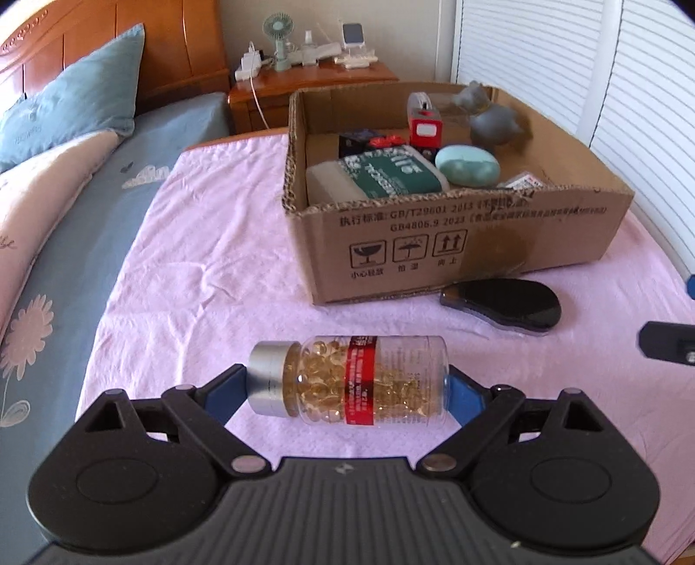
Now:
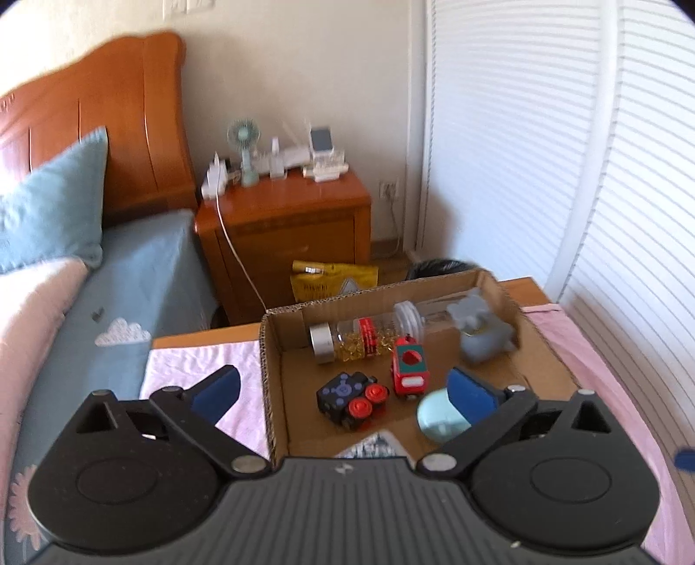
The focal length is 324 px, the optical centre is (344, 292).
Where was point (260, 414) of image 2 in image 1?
[281, 173]
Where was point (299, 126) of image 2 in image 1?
[332, 27]
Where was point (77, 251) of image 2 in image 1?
[110, 123]
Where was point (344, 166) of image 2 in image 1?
[374, 58]
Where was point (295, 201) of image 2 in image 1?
[326, 79]
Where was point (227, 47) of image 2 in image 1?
out of view
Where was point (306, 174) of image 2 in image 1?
[337, 61]
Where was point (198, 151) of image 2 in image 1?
[232, 46]
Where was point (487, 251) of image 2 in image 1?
hidden
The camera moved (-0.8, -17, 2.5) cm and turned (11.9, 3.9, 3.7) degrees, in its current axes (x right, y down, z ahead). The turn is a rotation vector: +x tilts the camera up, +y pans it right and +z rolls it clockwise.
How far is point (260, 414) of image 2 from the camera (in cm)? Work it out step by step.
Same point in image 1: (281, 173)
Lens distortion: too large to triangulate
Estimated depth ≈ 29.6 cm
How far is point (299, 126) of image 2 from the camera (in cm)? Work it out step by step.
Same point in image 1: (332, 27)
Lens distortion: too large to triangulate
Estimated depth ≈ 100.4 cm
